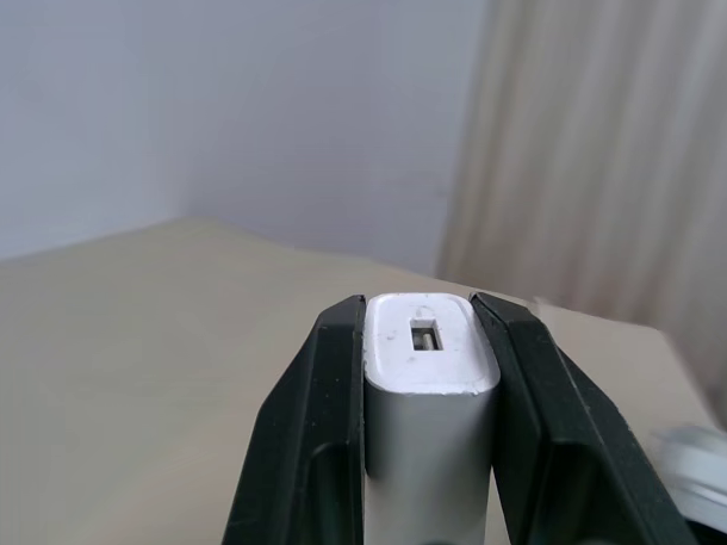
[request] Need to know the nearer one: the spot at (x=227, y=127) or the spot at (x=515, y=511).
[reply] The spot at (x=515, y=511), by the look of it.
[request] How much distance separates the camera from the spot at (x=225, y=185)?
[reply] Roughly 88.9 centimeters.
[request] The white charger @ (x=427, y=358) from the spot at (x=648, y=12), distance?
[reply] ~139.2 centimeters
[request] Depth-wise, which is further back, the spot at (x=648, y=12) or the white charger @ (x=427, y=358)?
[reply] I think the spot at (x=648, y=12).
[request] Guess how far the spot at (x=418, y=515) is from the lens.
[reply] I'd estimate 7.8 centimeters.
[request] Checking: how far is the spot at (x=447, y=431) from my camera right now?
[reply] 7.2 centimeters or so.
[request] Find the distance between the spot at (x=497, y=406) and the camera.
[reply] Roughly 7.3 centimeters.
